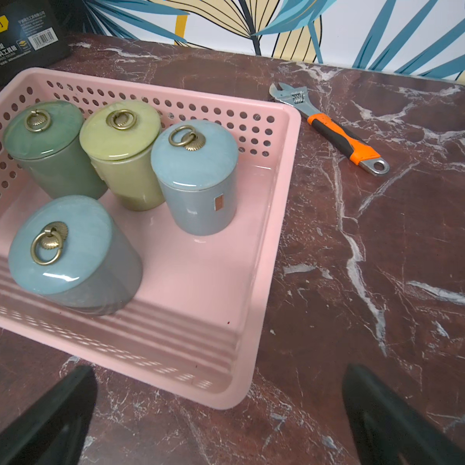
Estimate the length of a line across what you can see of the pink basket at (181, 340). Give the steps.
True size ≈ 25.6 cm
Edge pixels: (58, 348), (159, 86)
Apparent size = √((159 − 58)² + (348 − 86)²) = 281 px
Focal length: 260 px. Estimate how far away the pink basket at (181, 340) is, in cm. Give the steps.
Distance from the camera = focal length × true size ÷ apparent size = 260 × 25.6 ÷ 281 = 23.7 cm
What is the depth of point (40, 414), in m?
0.07
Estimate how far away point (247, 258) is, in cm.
27.9
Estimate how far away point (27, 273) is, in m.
0.19
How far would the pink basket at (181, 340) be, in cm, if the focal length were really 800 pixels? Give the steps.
Distance from the camera = focal length × true size ÷ apparent size = 800 × 25.6 ÷ 281 = 72.9 cm
